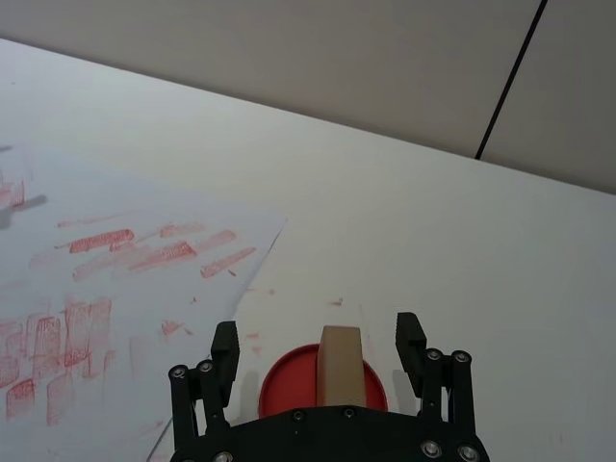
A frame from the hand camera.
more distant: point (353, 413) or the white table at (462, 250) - The white table at (462, 250)
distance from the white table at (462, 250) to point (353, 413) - 21.9 cm
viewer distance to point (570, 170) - 38.1 cm
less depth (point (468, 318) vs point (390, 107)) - Point (468, 318)
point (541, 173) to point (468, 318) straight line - 22.9 cm
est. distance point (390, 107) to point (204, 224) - 23.6 cm
